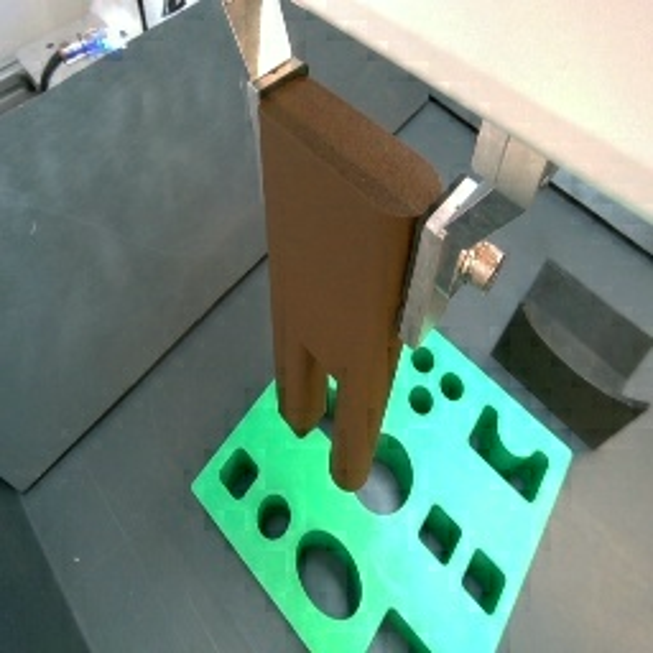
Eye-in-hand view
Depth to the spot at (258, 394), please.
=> Around 408 mm
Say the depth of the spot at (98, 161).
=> Around 369 mm
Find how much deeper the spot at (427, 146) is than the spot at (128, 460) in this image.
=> Around 196 mm
